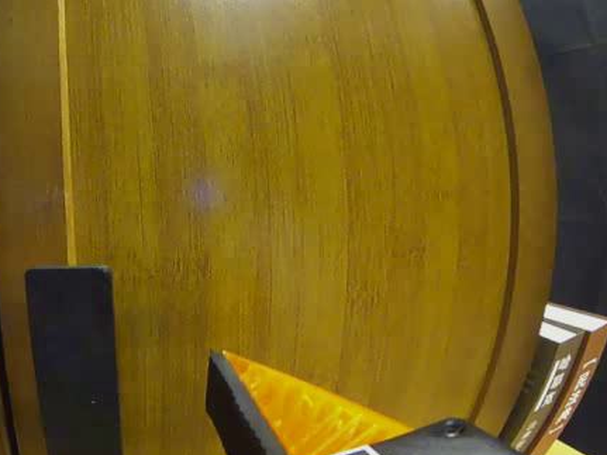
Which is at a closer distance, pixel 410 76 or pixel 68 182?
pixel 68 182

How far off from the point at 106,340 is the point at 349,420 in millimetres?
85

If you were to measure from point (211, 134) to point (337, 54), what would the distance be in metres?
0.067

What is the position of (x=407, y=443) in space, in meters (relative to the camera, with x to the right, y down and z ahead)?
(0.032, 0.058, 0.097)

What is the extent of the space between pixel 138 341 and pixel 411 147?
0.145m

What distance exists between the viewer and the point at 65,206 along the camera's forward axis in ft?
0.494

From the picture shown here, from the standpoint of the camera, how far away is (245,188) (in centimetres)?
17.3

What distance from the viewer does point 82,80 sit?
0.149 meters

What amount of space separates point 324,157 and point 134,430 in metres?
0.154

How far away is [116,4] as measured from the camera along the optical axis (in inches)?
5.86

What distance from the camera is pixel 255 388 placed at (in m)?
0.133

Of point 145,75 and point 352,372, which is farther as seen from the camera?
point 352,372

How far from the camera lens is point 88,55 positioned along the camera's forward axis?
148 millimetres

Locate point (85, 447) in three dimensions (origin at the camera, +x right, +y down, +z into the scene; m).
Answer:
(-0.069, 0.099, 0.139)

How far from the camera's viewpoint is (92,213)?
157 millimetres

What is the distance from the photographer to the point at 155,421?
0.577ft

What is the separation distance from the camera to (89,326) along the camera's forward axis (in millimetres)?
136

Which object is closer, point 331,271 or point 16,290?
point 16,290

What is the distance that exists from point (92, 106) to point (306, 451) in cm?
15.2

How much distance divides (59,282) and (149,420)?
0.089 metres

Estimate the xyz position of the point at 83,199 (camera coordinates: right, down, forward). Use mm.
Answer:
(-83, -11, 155)
